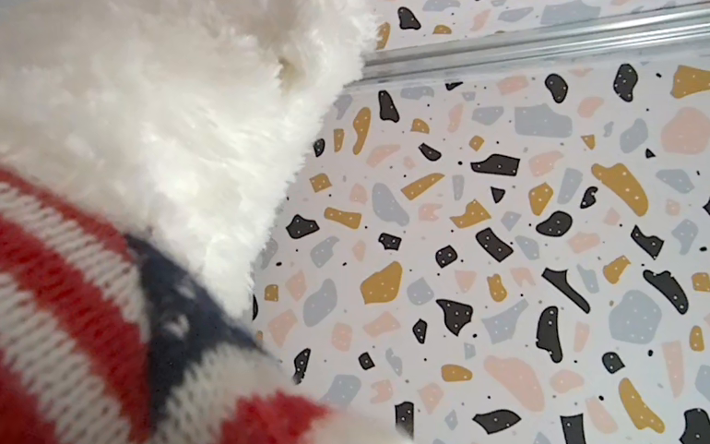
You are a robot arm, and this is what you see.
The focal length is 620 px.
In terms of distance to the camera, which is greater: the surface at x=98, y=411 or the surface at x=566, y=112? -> The surface at x=566, y=112.
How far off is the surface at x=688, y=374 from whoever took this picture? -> 77.8 centimeters.
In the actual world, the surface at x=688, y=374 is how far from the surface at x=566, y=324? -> 12.8 centimeters.
